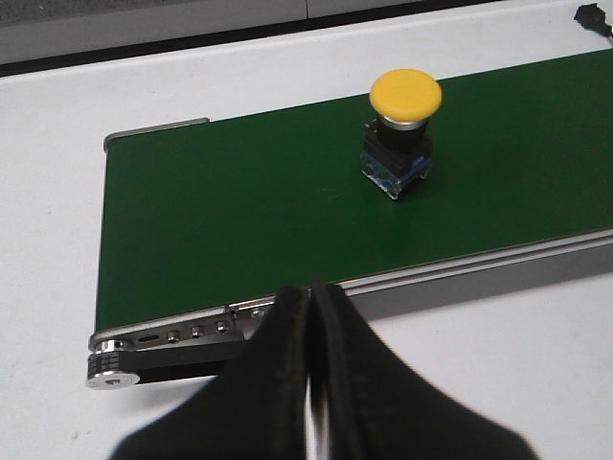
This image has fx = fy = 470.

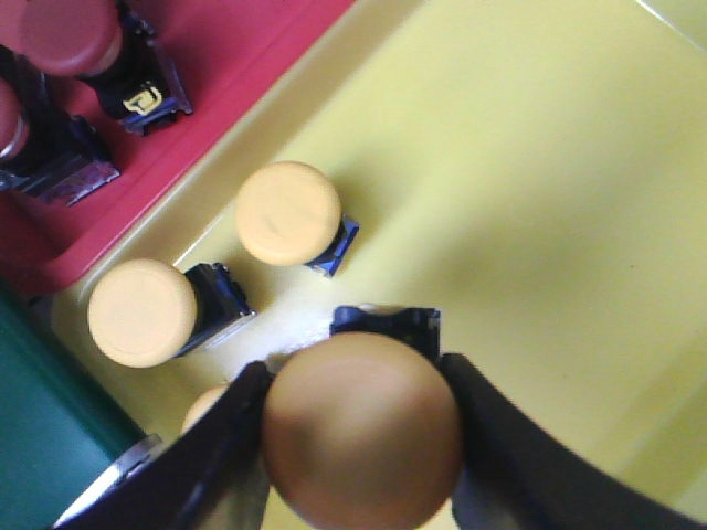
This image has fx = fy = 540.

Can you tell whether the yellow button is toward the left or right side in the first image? right
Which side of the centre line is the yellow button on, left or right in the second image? left
